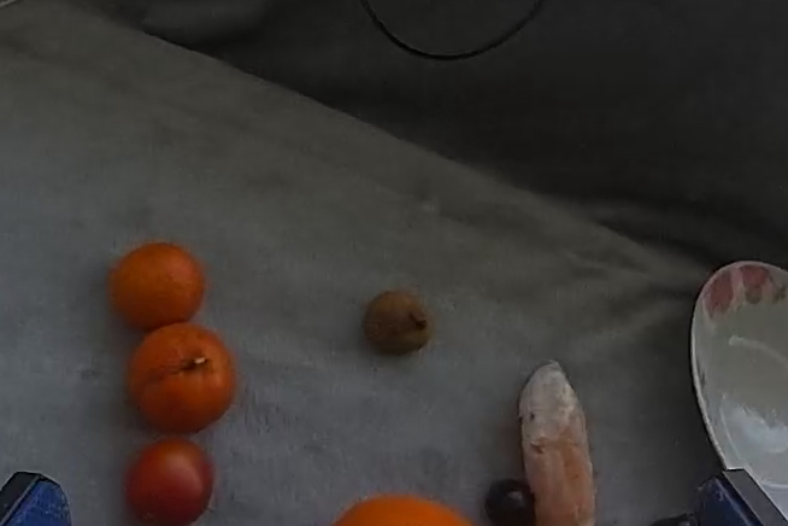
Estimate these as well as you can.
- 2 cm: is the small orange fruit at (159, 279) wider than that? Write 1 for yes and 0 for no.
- 1
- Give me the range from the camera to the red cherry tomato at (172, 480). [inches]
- 9.6 in
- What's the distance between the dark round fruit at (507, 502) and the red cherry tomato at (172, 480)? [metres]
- 0.138 m
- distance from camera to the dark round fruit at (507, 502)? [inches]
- 11.6 in
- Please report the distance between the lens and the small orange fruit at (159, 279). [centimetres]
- 27.6 cm
